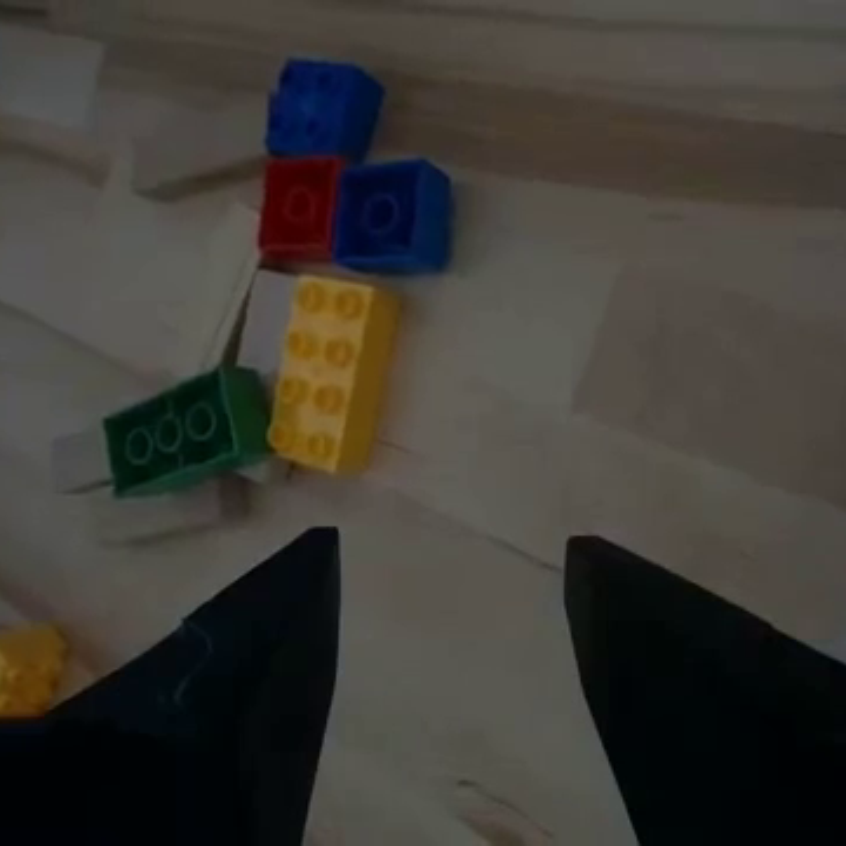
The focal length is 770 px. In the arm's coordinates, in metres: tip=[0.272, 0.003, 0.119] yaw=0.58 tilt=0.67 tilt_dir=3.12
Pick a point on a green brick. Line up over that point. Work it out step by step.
Green brick: pixel (186, 435)
Where the gripper would land: (674, 493)
Offset right in the image ≈ -0.160 m
Offset up in the image ≈ 0.015 m
Image right, in the arm's axes = (cos(yaw), sin(yaw)) = (cos(0.58), sin(0.58)) = (0.836, 0.548)
Image up, in the arm's axes = (-sin(yaw), cos(yaw)) = (-0.548, 0.836)
Move = offset right * image right + offset up * image up = -0.160 * (0.836, 0.548) + 0.015 * (-0.548, 0.836) = (-0.142, -0.075) m
Goal = tip + move = (0.272, 0.003) + (-0.142, -0.075) = (0.130, -0.072) m
Distance to move = sqrt((-0.142)^2 + (-0.075)^2) = 0.161 m
Lined up before moving (within 0.02 m)? 0.161 >= 0.02, so no
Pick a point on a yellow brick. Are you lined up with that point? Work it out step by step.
Yellow brick: pixel (344, 313)
Where the gripper would land: (674, 493)
Offset right in the image ≈ -0.101 m
Offset up in the image ≈ 0.056 m
Image right, in the arm's axes = (cos(yaw), sin(yaw)) = (cos(0.58), sin(0.58)) = (0.836, 0.548)
Image up, in the arm's axes = (-sin(yaw), cos(yaw)) = (-0.548, 0.836)
Move = offset right * image right + offset up * image up = -0.101 * (0.836, 0.548) + 0.056 * (-0.548, 0.836) = (-0.115, -0.009) m
Goal = tip + move = (0.272, 0.003) + (-0.115, -0.009) = (0.157, -0.006) m
Distance to move = sqrt((-0.115)^2 + (-0.009)^2) = 0.115 m
Lined up (within 0.02 m)? 0.115 >= 0.02, so no
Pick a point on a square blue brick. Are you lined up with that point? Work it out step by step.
Square blue brick: pixel (395, 196)
Where the gripper would land: (674, 493)
Offset right in the image ≈ -0.082 m
Offset up in the image ≈ 0.092 m
Image right, in the arm's axes = (cos(yaw), sin(yaw)) = (cos(0.58), sin(0.58)) = (0.836, 0.548)
Image up, in the arm's axes = (-sin(yaw), cos(yaw)) = (-0.548, 0.836)
Move = offset right * image right + offset up * image up = -0.082 * (0.836, 0.548) + 0.092 * (-0.548, 0.836) = (-0.119, 0.032) m
Goal = tip + move = (0.272, 0.003) + (-0.119, 0.032) = (0.153, 0.035) m
Distance to move = sqrt((-0.119)^2 + 0.032^2) = 0.123 m
Lined up (within 0.02 m)? 0.123 >= 0.02, so no
